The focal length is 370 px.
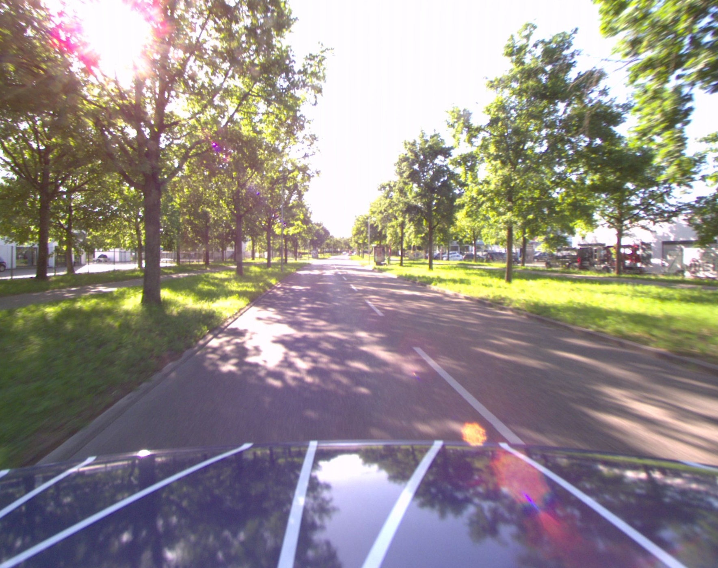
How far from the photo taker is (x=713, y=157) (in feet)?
77.5

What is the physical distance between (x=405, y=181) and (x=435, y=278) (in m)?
8.26

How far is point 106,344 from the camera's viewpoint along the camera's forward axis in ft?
20.0

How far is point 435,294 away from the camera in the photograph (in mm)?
15186

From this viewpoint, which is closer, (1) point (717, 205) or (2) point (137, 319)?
(2) point (137, 319)

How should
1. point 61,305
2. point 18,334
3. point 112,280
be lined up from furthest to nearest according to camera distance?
1. point 112,280
2. point 61,305
3. point 18,334

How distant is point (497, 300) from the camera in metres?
12.3

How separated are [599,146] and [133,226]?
3079 cm

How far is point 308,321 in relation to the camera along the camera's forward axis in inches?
355

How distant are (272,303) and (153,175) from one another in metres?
5.45

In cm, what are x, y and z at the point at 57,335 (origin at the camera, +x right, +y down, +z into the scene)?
(-593, 102, 664)

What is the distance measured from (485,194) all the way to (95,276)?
68.9 ft

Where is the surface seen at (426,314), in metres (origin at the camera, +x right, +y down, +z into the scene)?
(1.68, 0.79, 10.17)

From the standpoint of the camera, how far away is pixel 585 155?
13.5 m

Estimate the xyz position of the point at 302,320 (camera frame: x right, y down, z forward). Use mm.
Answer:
(-1474, 902, 9144)

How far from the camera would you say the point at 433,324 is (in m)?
8.79

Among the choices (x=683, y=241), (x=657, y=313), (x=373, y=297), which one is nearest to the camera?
(x=657, y=313)

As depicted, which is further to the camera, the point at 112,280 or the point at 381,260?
the point at 381,260

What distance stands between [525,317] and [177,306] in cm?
932

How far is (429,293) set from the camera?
15.4 metres

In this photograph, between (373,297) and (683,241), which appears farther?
(683,241)

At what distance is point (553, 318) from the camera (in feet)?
30.2

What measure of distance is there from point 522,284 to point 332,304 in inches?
368
